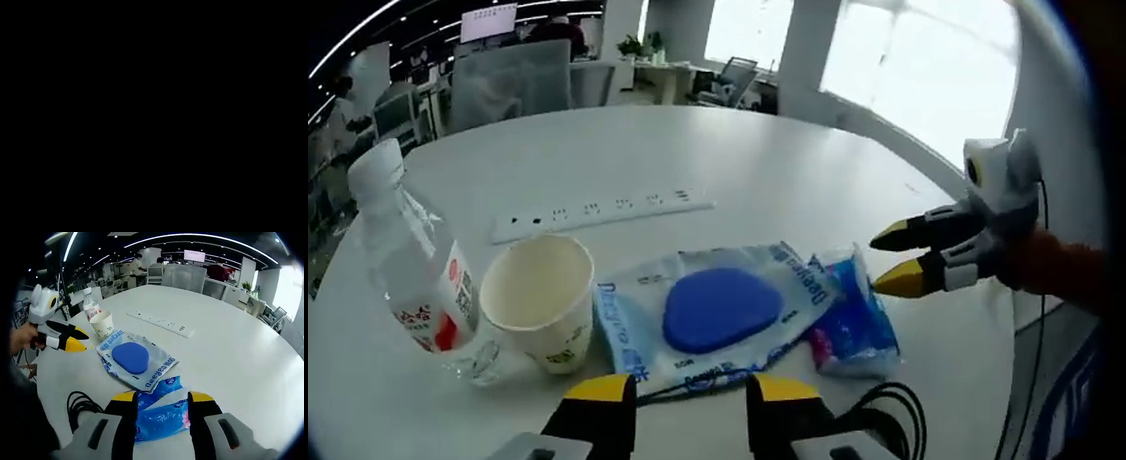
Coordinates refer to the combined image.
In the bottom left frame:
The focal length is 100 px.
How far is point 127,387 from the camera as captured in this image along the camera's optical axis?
7.88 inches

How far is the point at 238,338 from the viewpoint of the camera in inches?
12.62

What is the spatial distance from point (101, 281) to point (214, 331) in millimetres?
5380

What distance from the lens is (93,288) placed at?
1.44 m

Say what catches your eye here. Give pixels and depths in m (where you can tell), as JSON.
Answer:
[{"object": "white power strip", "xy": [161, 323], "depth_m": 0.367}, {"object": "wipes pack", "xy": [133, 360], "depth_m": 0.239}, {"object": "round white table", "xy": [237, 351], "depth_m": 0.272}, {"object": "coiled black cable", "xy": [80, 405]}, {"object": "blue packet", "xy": [159, 415], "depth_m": 0.133}]

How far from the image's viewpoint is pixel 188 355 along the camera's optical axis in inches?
10.33

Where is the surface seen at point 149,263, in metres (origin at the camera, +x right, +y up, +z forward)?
(-0.471, 3.570, 3.110)

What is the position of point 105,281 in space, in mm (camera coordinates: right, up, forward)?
(-2652, 3196, 3545)

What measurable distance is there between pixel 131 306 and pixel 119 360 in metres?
0.36

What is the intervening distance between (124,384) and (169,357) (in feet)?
0.41

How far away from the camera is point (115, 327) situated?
0.36 meters

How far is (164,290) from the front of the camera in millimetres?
745

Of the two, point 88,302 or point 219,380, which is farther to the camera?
point 88,302

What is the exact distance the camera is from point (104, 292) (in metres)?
2.52

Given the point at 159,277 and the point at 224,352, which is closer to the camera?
the point at 224,352

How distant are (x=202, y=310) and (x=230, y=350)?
11.16 inches

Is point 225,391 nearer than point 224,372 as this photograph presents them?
Yes

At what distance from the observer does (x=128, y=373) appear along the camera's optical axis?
0.721 ft
